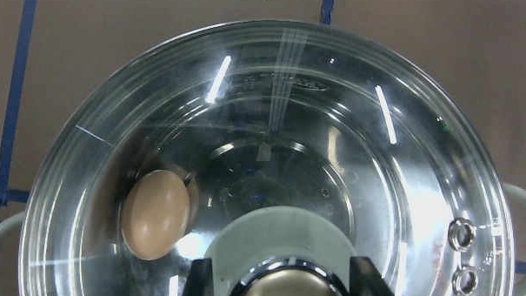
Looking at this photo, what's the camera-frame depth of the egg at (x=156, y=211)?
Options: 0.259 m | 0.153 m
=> 0.259 m
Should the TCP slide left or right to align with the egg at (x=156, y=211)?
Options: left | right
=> left
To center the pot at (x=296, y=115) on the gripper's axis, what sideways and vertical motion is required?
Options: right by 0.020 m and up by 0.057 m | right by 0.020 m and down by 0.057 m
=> right by 0.020 m and up by 0.057 m
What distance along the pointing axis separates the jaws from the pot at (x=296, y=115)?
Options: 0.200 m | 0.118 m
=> 0.118 m
